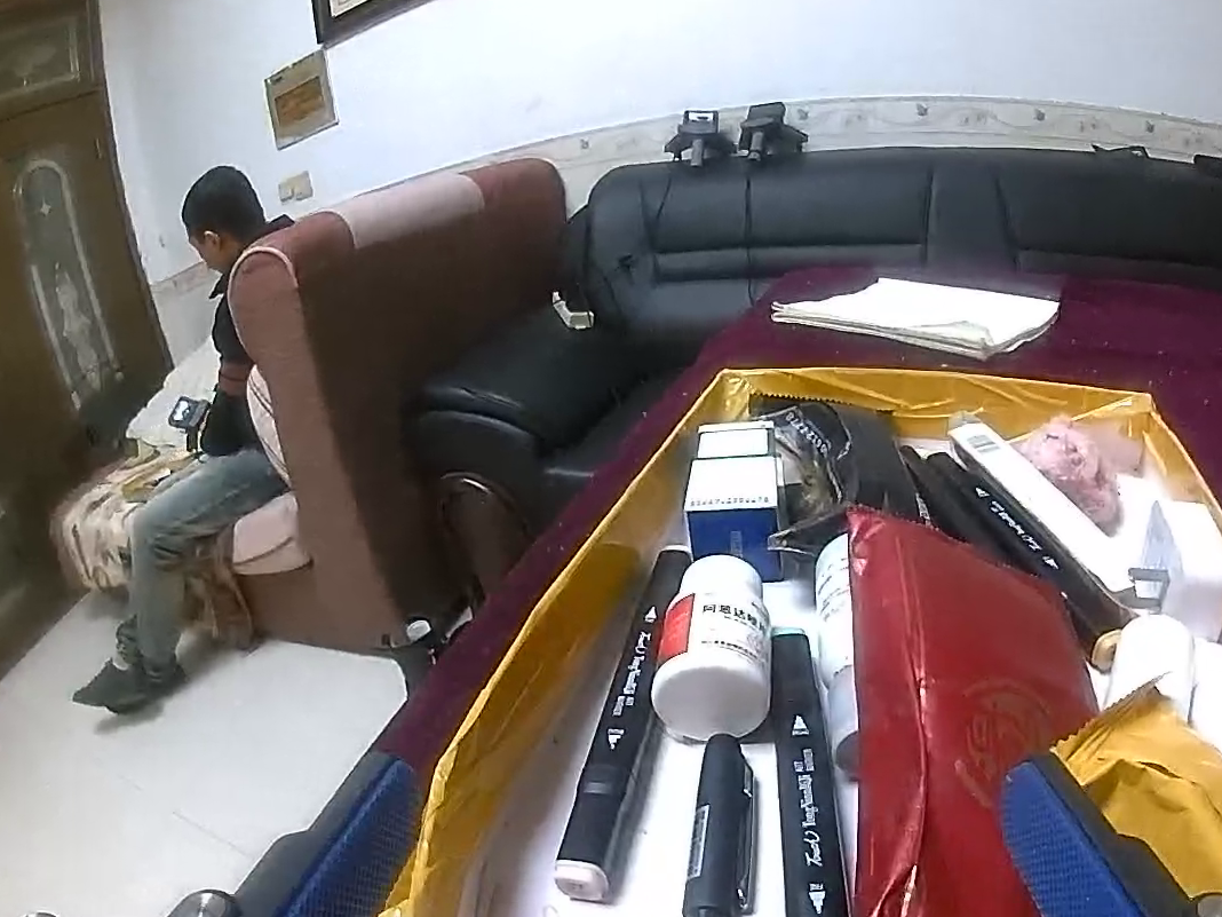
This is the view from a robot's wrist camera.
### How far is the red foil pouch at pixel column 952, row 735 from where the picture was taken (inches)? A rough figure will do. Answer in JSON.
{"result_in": 6}

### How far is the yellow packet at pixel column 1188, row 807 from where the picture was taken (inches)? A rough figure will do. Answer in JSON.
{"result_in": 4}

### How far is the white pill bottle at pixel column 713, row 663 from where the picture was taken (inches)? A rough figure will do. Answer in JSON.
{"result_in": 7}

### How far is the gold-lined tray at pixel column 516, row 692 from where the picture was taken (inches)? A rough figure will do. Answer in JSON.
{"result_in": 7}

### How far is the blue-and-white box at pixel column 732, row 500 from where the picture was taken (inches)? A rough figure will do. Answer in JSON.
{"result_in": 10}

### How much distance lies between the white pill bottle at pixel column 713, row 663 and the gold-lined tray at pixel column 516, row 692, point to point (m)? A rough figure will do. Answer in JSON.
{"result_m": 0.05}

